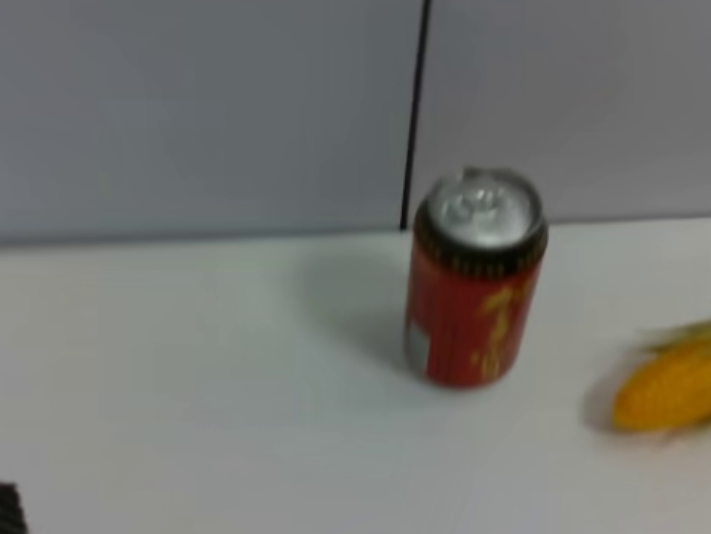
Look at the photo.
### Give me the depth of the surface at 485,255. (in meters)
about 0.396 meters

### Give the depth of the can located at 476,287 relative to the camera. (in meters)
about 0.403 meters

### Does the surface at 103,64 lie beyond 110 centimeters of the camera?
no

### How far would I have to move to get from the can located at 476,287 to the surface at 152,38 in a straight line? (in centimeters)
about 19.3 centimeters

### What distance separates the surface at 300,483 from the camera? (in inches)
about 16.0 inches

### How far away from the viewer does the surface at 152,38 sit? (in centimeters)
about 44.2 centimeters

